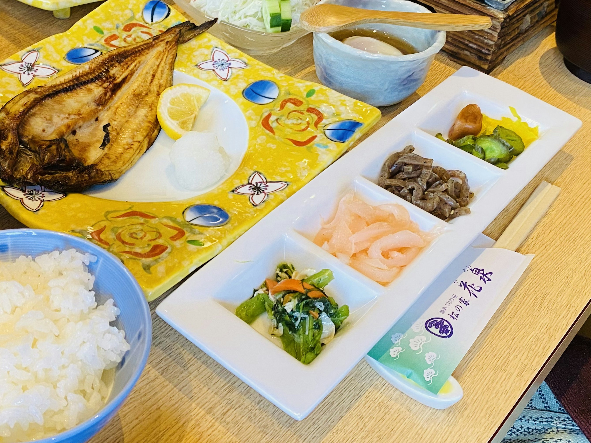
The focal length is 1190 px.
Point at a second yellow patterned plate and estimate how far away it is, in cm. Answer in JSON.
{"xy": [149, 191], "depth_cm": 72.1}
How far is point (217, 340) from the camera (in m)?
0.60
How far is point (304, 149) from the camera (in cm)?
73.2
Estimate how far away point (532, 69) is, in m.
0.88
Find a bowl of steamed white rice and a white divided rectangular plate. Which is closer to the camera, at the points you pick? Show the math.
Bowl of steamed white rice: pixel (12, 345), depth: about 55.8 cm
White divided rectangular plate: pixel (348, 286), depth: about 64.9 cm
Compare the depths: 55.8 < 64.9
Answer: bowl of steamed white rice
